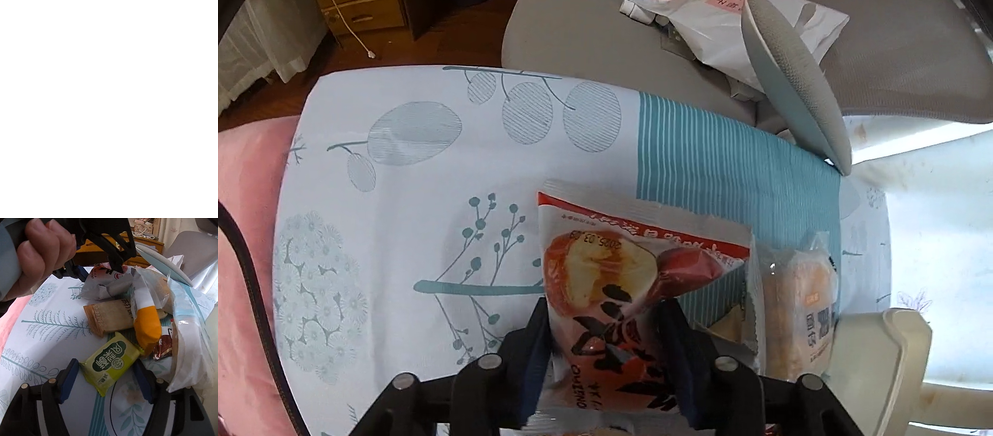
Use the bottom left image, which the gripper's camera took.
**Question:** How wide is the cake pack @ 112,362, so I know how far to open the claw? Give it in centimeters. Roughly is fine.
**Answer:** Best guess: 4 cm.

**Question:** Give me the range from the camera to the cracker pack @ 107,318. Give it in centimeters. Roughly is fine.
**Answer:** Around 14 cm.

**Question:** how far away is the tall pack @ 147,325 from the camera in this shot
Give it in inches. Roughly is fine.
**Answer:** Around 4 in.

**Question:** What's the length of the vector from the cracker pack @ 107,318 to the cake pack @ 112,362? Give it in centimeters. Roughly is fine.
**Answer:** Estimated: 6 cm.

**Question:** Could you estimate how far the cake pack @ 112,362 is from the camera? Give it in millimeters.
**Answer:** Around 109 mm.

